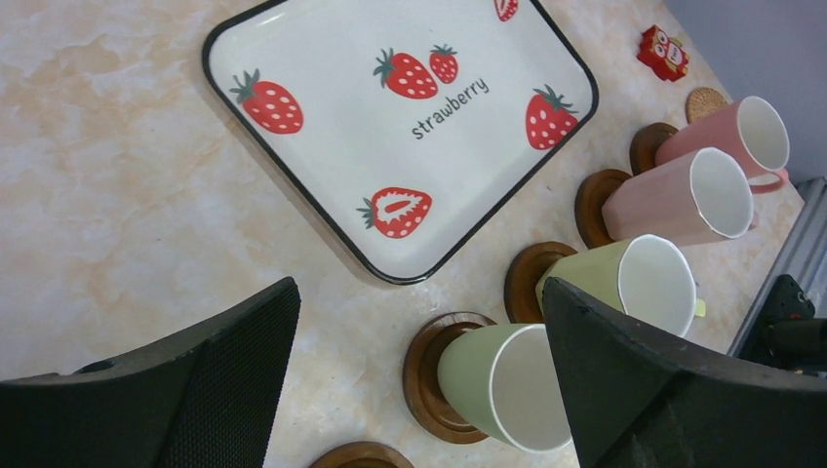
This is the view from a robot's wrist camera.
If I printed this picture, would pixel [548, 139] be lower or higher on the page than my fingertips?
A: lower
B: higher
B
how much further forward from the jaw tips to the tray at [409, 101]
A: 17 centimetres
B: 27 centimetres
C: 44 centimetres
B
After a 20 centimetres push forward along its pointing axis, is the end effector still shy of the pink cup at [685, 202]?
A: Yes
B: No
B
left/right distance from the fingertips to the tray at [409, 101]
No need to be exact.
Left 1 centimetre
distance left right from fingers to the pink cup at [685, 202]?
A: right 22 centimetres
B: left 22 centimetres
A
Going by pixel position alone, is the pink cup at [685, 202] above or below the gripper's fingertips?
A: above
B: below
A
